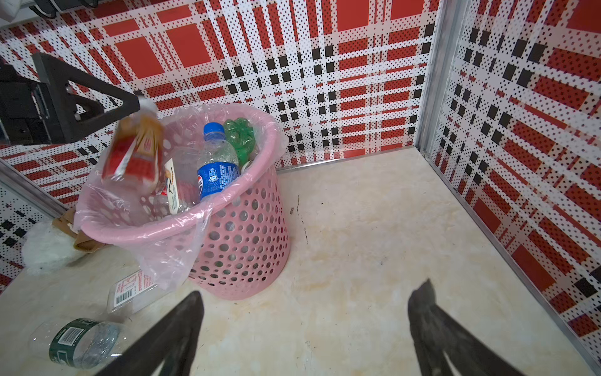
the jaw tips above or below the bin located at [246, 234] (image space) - below
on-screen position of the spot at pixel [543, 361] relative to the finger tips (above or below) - below
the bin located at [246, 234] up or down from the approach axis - down
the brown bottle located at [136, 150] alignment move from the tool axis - left: 21.8 centimetres, up: 0.4 centimetres
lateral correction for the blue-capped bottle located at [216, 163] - left
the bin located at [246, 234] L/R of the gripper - left
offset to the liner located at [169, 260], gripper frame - left: 13.8 centimetres, down: 7.4 centimetres, forward: 9.8 centimetres
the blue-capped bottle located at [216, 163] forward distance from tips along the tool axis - 20.5 centimetres
